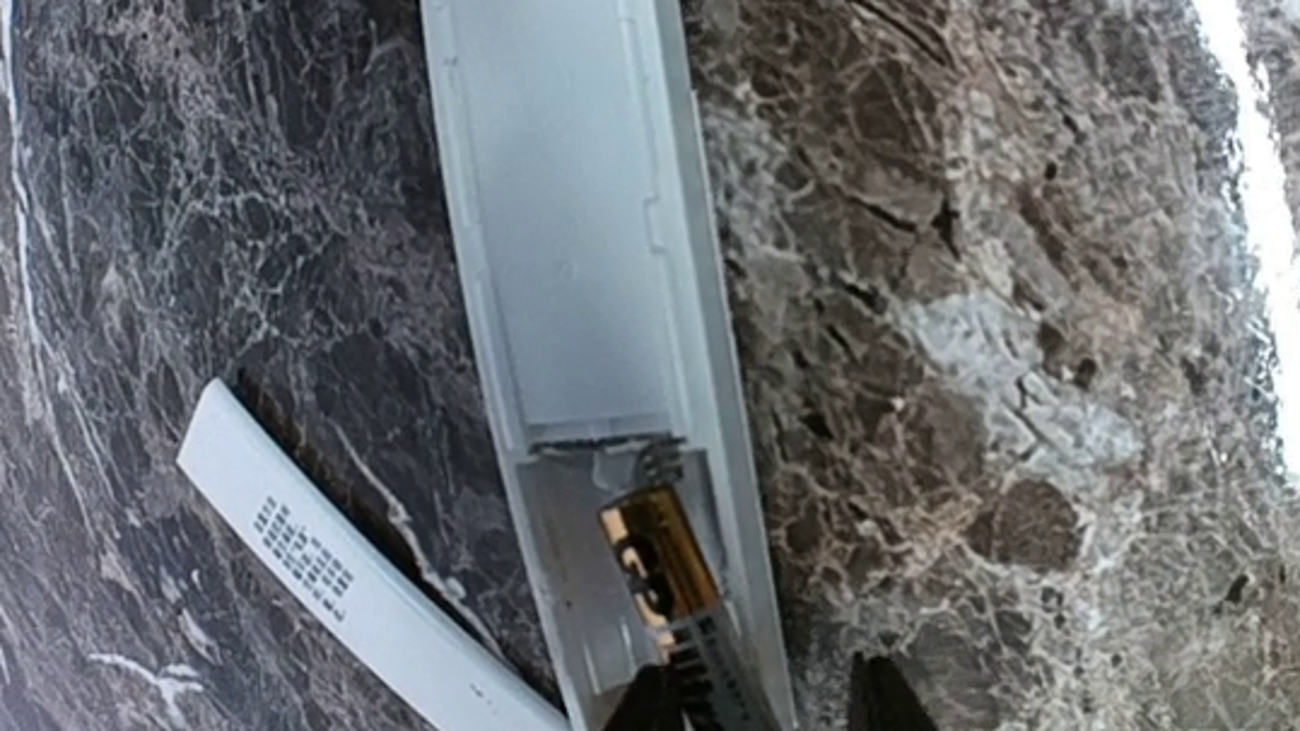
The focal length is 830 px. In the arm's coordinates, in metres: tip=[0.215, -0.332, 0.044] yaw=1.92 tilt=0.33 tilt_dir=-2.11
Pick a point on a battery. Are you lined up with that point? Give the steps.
Battery: at (671, 585)
Going straight down, the gripper lands at: (771, 695)
Error right in the image ~ -0.013 m
Error up in the image ~ 0.015 m
Image right, in the arm's axes = (cos(yaw), sin(yaw)) = (cos(1.92), sin(1.92)) = (-0.342, 0.940)
Image up, in the arm's axes = (-sin(yaw), cos(yaw)) = (-0.940, -0.342)
Move = error right * image right + error up * image up = -0.013 * (-0.342, 0.940) + 0.015 * (-0.940, -0.342) = (-0.010, -0.017) m
New position = tip + move = (0.215, -0.332) + (-0.010, -0.017) = (0.205, -0.349) m
Length of the move = sqrt((-0.010)**2 + (-0.017)**2) = 0.01972 m
Lined up (within 0.02 m)? 0.01972 < 0.02, so yes
